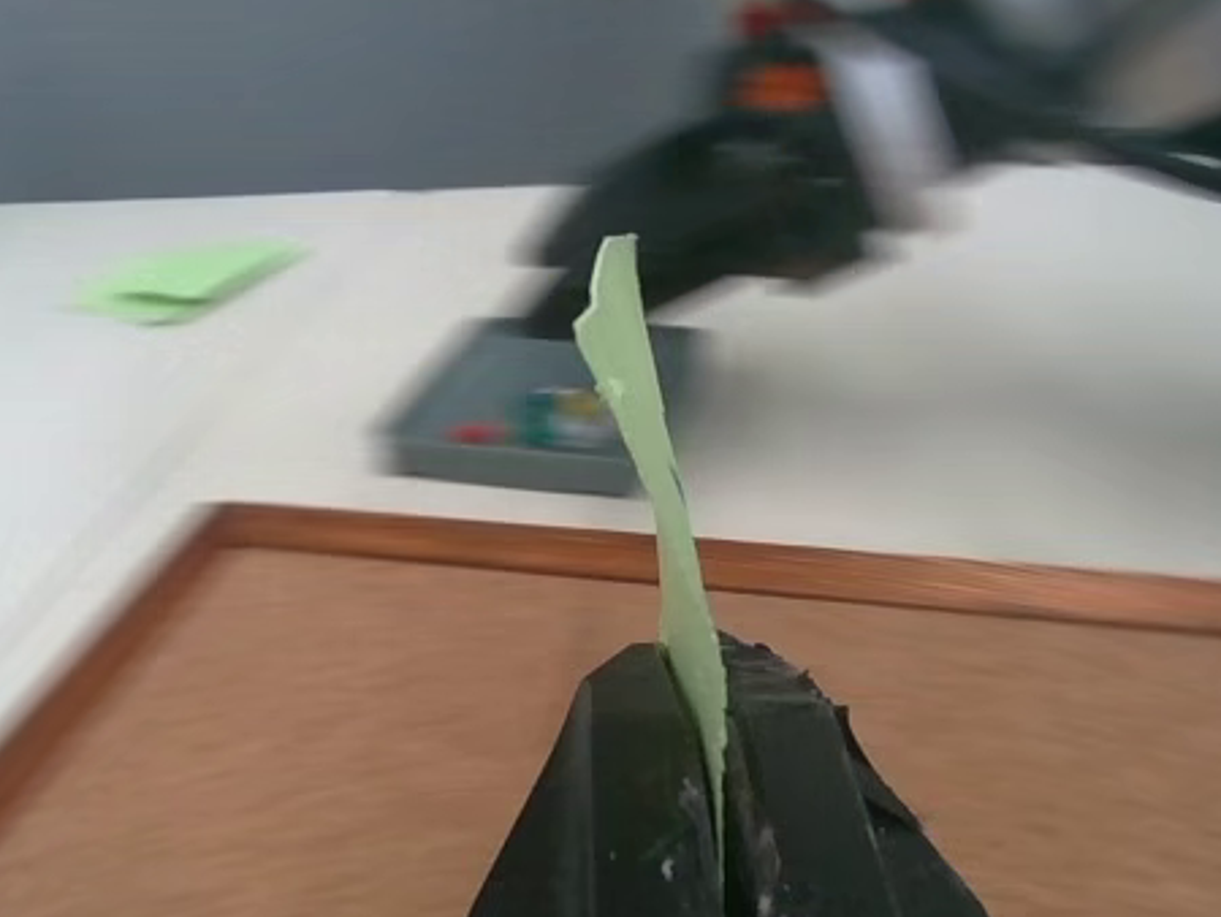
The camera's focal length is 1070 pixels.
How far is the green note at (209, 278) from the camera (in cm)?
50.3
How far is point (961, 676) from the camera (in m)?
0.233
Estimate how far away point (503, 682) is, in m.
0.246
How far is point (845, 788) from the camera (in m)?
0.069
